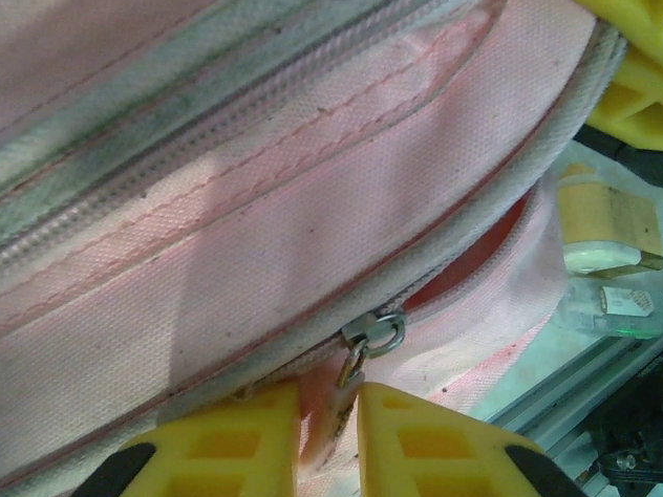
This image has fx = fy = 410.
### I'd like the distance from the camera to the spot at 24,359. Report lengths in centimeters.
Around 6.3 cm

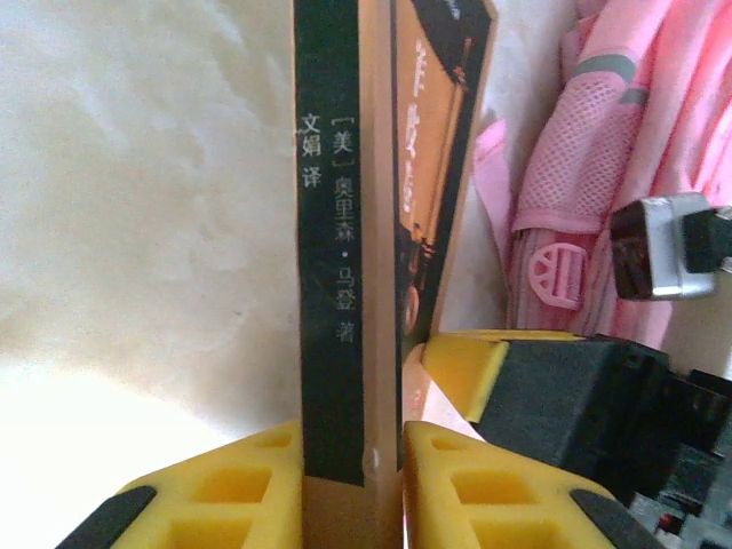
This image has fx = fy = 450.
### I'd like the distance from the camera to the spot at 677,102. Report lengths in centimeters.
Around 23.1 cm

